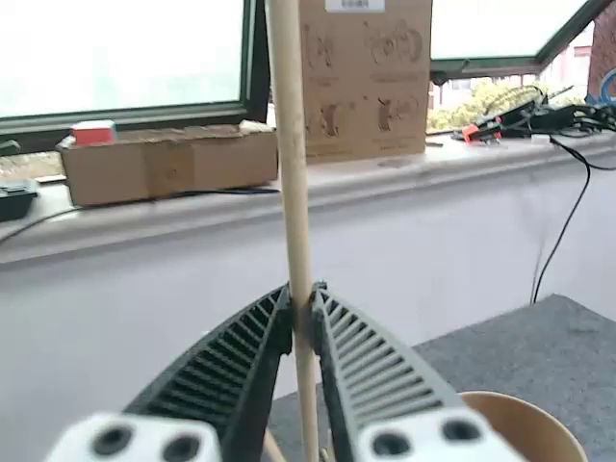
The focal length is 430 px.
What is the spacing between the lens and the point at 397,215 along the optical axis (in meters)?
0.540

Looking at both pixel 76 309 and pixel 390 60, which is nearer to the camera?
pixel 76 309

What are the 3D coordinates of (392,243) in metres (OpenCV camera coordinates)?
(0.108, 0.015, 0.548)

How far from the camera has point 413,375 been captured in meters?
0.091

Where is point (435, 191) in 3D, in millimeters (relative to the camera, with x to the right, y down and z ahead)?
(165, -51, 556)

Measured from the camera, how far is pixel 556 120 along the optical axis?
630mm

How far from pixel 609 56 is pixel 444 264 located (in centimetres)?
115.4

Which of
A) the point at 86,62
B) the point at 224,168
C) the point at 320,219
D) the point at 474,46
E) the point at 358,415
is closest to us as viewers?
the point at 358,415

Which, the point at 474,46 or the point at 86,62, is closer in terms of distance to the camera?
the point at 86,62

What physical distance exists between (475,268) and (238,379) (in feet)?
1.943

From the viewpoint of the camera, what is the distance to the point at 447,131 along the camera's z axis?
717 millimetres

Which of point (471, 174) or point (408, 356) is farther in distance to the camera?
point (471, 174)

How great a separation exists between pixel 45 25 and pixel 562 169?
79.3 cm

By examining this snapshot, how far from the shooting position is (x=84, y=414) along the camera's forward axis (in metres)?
0.432

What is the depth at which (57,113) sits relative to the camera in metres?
0.694

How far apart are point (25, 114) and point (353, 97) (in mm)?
522

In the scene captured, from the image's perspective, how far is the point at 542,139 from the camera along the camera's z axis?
1.925 ft

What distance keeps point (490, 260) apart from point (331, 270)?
0.870 ft

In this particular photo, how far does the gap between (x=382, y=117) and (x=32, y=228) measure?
0.385 meters

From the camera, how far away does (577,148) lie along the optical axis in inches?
23.68

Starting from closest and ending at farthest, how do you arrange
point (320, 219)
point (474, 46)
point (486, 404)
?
point (486, 404)
point (320, 219)
point (474, 46)

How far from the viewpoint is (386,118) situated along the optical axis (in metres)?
0.531

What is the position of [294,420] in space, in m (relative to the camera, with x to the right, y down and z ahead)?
(-0.014, 0.214, 0.494)
